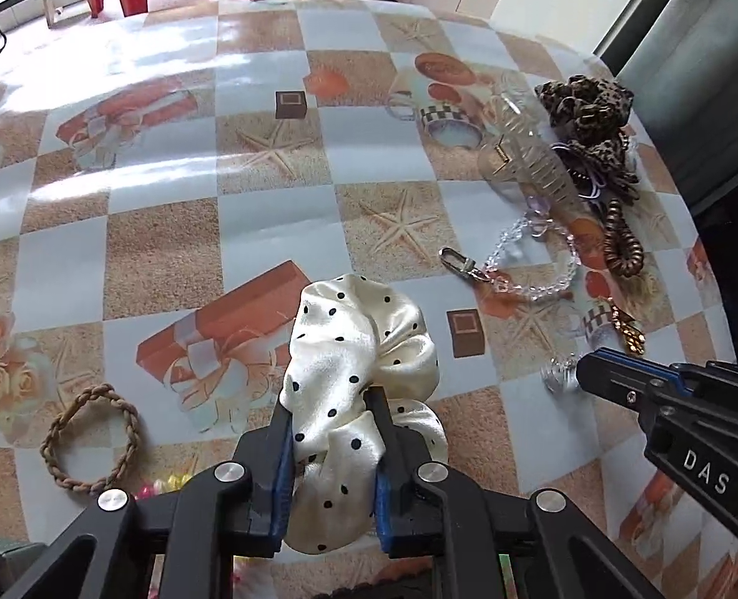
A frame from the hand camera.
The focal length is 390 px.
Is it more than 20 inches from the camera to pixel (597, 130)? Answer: No
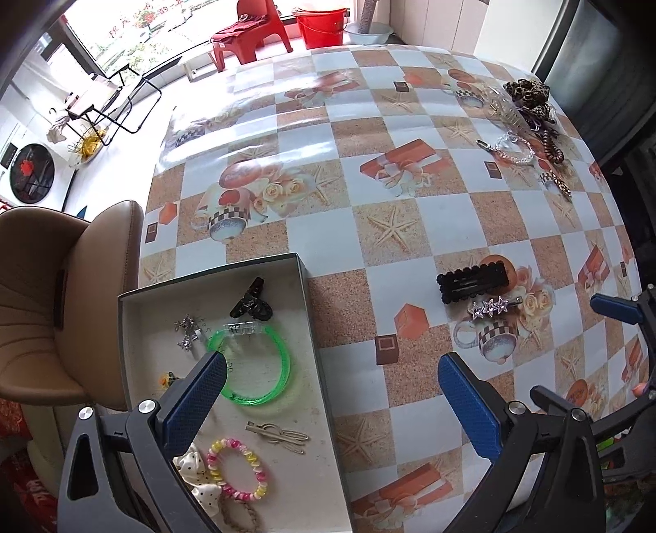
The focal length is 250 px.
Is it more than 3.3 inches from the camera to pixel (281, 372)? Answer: Yes
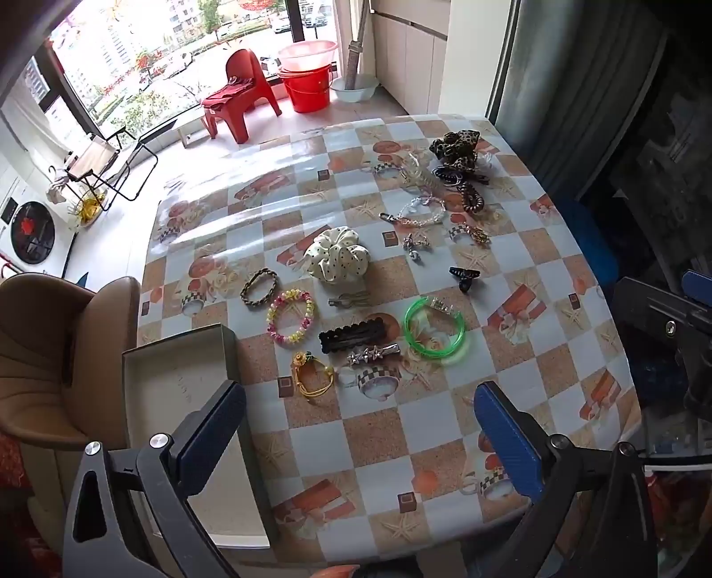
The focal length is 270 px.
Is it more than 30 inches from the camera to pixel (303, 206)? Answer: No
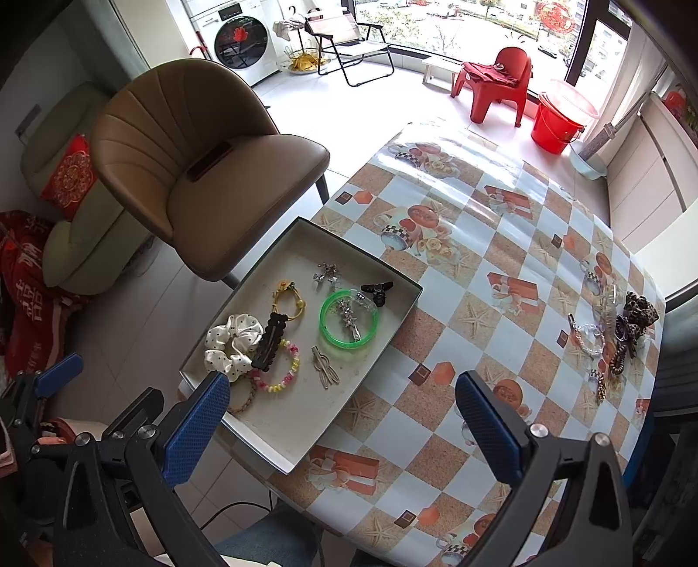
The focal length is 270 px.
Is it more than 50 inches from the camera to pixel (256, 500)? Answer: No
